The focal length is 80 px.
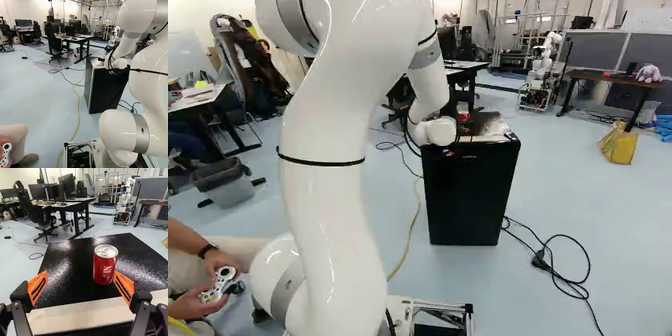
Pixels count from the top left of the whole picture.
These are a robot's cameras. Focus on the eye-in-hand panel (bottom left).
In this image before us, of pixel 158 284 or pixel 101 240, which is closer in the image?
pixel 158 284

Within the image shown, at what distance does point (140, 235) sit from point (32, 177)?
607.5cm

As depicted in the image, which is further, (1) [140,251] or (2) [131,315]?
(1) [140,251]

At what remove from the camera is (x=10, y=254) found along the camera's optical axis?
1.748 meters

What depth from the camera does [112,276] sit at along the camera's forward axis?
0.230 m

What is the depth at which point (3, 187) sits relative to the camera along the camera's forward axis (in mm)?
3878

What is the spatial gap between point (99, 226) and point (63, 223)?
1.405 metres

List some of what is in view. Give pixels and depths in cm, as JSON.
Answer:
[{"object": "red can", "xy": [105, 263], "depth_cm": 19.4}]

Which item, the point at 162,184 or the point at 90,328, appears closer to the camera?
the point at 90,328

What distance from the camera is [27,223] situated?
352.9 cm

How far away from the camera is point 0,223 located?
12.340ft

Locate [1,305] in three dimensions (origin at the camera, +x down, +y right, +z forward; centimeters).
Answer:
(6.8, -10.5, 9.6)

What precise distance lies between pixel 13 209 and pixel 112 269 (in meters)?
5.890

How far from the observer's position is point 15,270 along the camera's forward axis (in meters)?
1.348

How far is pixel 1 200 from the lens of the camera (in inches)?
150.76

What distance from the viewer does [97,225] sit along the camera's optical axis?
9.388 ft

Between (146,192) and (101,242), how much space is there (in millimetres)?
3133

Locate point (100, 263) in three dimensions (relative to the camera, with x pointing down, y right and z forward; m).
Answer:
(0.026, 0.039, 0.198)
